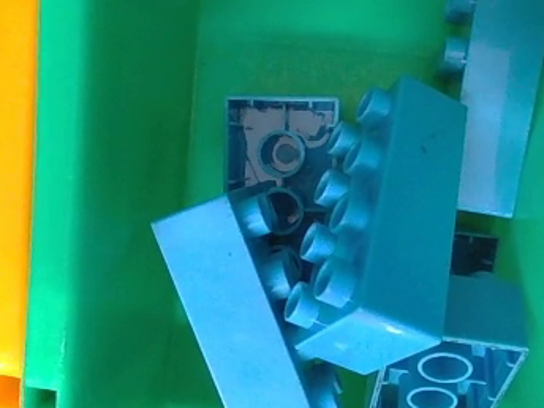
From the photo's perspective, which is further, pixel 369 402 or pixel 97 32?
pixel 369 402

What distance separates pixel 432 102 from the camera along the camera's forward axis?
14.6 centimetres

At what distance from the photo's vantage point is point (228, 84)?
0.637 feet

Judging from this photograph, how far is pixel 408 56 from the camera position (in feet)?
0.612

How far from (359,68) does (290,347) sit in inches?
3.57

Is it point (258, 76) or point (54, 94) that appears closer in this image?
point (54, 94)

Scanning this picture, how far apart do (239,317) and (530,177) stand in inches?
3.13

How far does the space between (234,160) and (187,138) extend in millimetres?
22

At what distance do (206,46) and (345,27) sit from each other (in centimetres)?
4.3

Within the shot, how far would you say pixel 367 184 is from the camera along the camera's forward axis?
13.8cm

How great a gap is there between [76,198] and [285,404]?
0.065 m

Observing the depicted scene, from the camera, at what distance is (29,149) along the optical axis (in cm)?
12.7

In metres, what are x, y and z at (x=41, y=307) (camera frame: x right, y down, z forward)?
(-0.046, 0.021, 0.126)

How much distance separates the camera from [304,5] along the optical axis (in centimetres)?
18.9

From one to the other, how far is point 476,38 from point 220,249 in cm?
8.3

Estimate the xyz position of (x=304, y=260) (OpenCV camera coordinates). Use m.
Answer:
(0.008, 0.014, 0.151)

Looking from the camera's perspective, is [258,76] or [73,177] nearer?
[73,177]

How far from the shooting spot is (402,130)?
0.458ft

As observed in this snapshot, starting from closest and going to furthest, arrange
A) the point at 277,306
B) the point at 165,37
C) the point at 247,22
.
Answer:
the point at 277,306
the point at 165,37
the point at 247,22

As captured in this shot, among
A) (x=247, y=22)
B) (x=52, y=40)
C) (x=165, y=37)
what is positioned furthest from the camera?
(x=247, y=22)

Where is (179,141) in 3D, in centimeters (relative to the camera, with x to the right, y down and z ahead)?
(-2.7, -1.8, 18.6)

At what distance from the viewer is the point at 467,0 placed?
0.158m

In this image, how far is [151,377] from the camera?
177 millimetres
